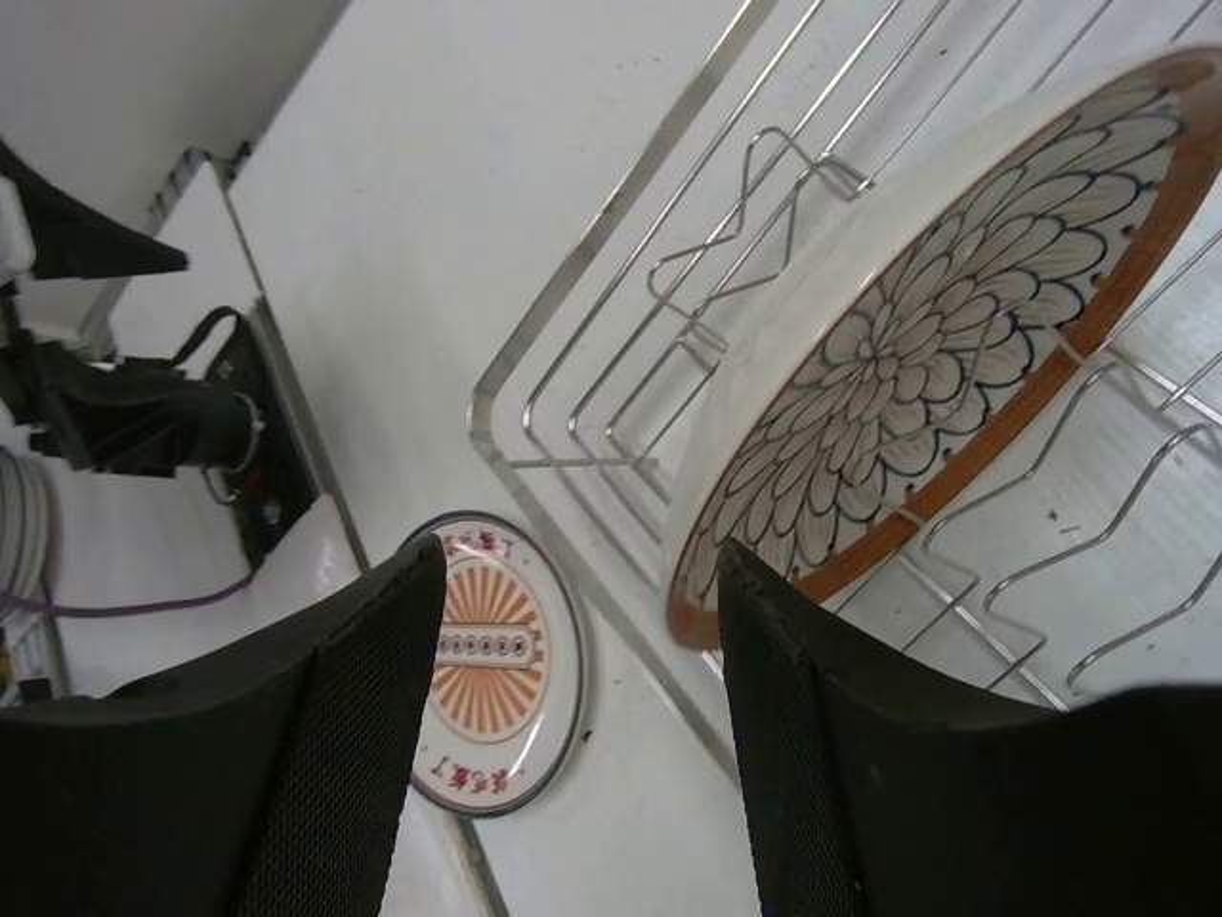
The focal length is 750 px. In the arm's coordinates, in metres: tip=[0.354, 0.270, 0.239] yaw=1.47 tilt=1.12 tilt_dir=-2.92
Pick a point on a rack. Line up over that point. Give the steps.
Rack: pixel (1062, 564)
Going straight down, the gripper lands at: (850, 566)
Gap right in the image ≈ 0.074 m
Gap up in the image ≈ 0.000 m
Image right, in the arm's axes = (cos(yaw), sin(yaw)) = (cos(1.47), sin(1.47)) = (0.101, 0.995)
Image up, in the arm's axes = (-sin(yaw), cos(yaw)) = (-0.995, 0.101)
Move = gap right · image right + gap up · image up = 0.074 · (0.101, 0.995) + 0.000 · (-0.995, 0.101) = (0.007, 0.074) m
New position = tip + move = (0.354, 0.270) + (0.007, 0.074) = (0.361, 0.344) m
Length of the move = √(0.007² + 0.074²) = 0.074 m
Lined up to begin with (within 0.02 m)? 0.074 ≥ 0.02, so no
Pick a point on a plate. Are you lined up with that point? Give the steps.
Plate: pixel (499, 726)
Going straight down, the gripper lands at: (850, 566)
Gap right in the image ≈ -0.220 m
Gap up in the image ≈ -0.094 m
Image right, in the arm's axes = (cos(yaw), sin(yaw)) = (cos(1.47), sin(1.47)) = (0.101, 0.995)
Image up, in the arm's axes = (-sin(yaw), cos(yaw)) = (-0.995, 0.101)
Move = gap right · image right + gap up · image up = -0.220 · (0.101, 0.995) + (-0.094) · (-0.995, 0.101) = (0.071, -0.228) m
New position = tip + move = (0.354, 0.270) + (0.071, -0.228) = (0.425, 0.042) m
Length of the move = √(0.071² + (-0.228)²) = 0.239 m
Lined up (within 0.02 m)? 0.239 ≥ 0.02, so no
